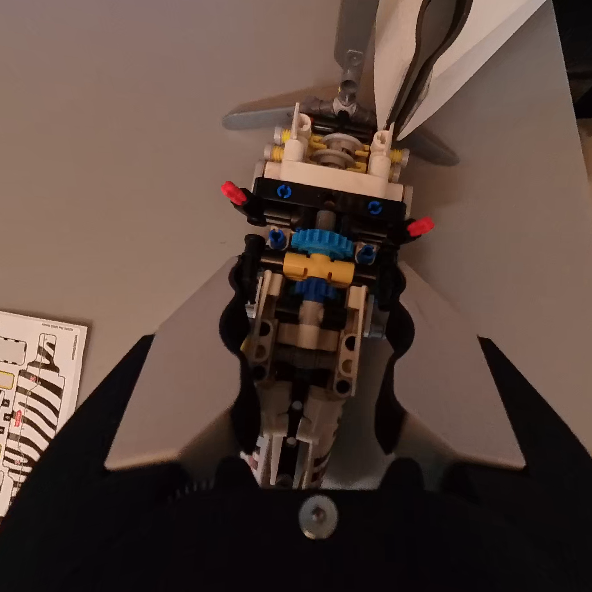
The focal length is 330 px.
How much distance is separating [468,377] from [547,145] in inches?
6.36

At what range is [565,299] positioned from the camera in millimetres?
160

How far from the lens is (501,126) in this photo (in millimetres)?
165

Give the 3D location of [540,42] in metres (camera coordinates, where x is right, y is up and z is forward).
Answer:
(0.132, 0.136, 0.163)

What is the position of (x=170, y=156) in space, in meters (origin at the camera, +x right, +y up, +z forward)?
(-0.064, 0.073, 0.177)

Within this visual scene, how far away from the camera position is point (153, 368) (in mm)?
84

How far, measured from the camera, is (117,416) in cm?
7.3

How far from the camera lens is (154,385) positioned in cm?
7.9

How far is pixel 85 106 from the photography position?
0.181 m

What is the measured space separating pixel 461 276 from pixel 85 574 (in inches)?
6.73

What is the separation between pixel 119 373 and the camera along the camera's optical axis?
8.3 cm

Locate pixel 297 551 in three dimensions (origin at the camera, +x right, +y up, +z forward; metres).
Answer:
(0.000, -0.036, 0.047)

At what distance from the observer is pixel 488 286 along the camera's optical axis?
6.45 inches

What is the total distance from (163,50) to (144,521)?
0.691ft

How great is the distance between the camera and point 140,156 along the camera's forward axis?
0.178 metres
